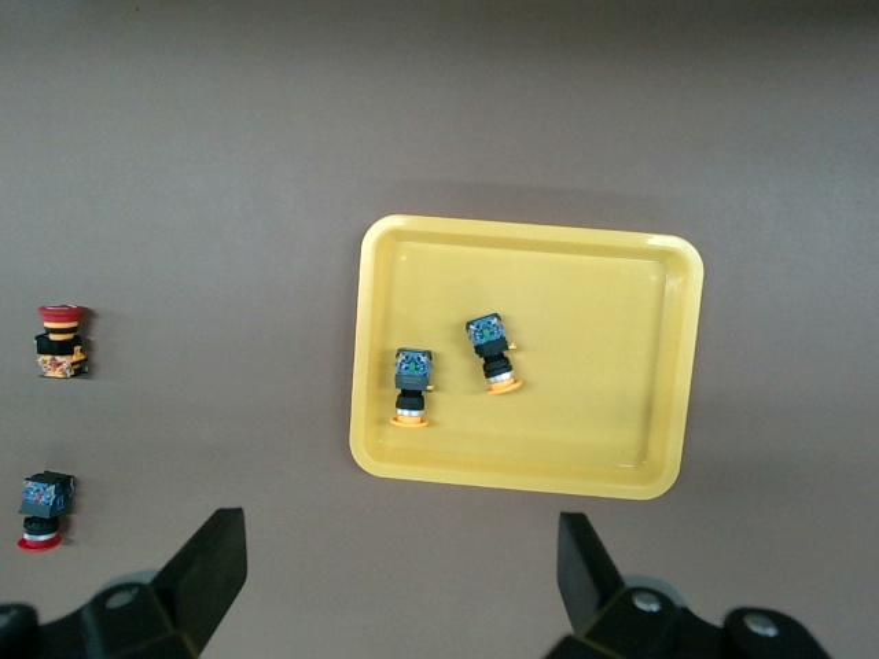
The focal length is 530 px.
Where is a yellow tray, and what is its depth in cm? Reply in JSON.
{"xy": [646, 453], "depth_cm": 55.4}
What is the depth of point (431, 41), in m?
0.530
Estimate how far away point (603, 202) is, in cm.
53.5
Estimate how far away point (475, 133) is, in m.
0.536
